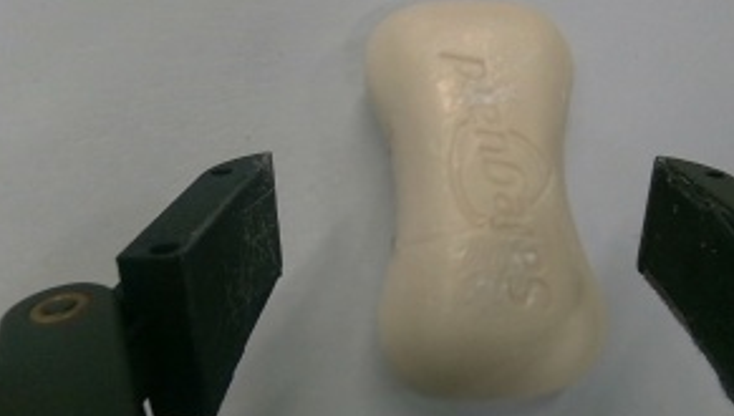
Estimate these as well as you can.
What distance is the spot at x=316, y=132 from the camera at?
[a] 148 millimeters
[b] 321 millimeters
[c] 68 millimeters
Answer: a
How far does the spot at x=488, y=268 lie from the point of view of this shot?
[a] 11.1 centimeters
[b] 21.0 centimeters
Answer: a
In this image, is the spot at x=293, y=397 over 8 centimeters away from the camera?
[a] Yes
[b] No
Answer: a
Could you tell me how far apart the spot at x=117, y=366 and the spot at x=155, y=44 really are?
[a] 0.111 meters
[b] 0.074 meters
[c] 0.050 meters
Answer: a
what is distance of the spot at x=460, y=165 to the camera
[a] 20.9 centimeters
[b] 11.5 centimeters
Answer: b
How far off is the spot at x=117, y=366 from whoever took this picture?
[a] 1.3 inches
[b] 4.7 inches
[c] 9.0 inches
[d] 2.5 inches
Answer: d
